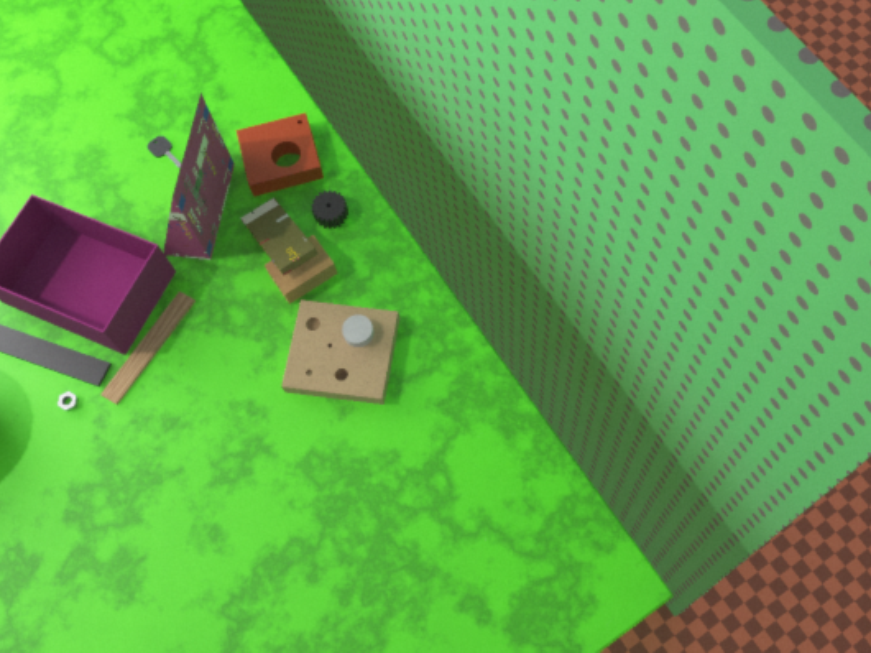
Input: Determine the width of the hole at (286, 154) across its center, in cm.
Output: 3.2
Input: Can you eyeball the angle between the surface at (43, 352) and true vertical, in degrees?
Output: 90
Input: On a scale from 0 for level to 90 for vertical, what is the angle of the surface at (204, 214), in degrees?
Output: 90
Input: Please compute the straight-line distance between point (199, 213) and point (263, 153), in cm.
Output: 11.0
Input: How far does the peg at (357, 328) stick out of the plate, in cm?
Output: 1.3
